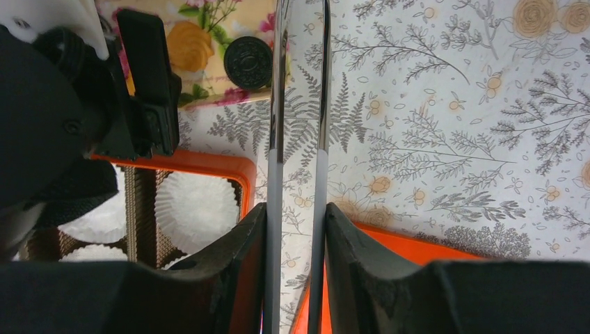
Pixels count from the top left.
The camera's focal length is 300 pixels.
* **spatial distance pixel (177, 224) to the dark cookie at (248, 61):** 18 centimetres
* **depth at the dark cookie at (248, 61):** 27 centimetres
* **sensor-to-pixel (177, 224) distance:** 31 centimetres
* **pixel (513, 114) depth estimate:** 30 centimetres
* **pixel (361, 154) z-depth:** 31 centimetres
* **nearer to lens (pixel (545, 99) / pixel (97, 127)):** Pixel (97, 127)
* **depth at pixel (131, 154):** 20 centimetres
